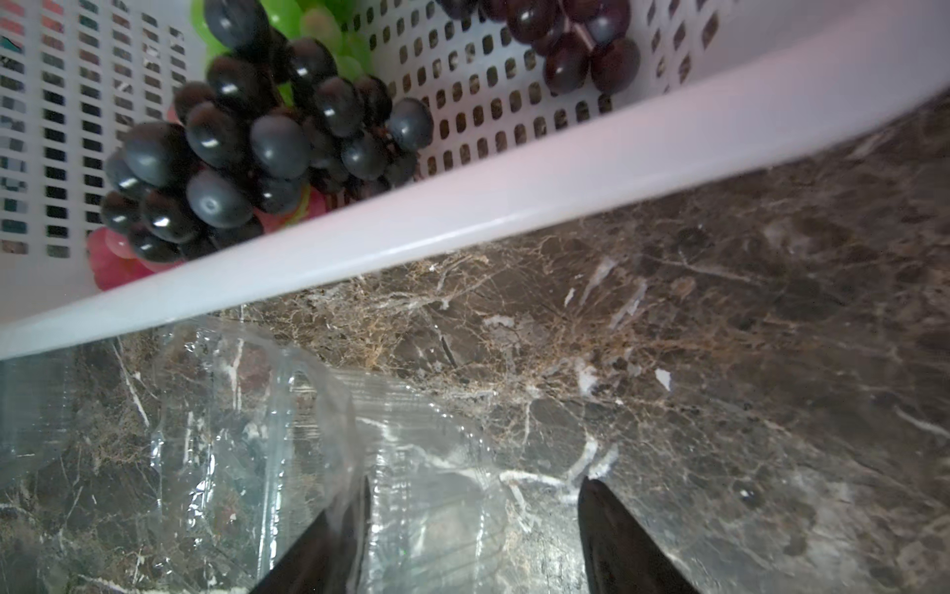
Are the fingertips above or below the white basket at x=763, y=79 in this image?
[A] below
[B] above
[A]
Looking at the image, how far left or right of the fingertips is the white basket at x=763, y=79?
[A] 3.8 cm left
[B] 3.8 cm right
[B]
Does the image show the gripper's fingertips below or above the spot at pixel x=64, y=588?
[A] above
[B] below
[A]
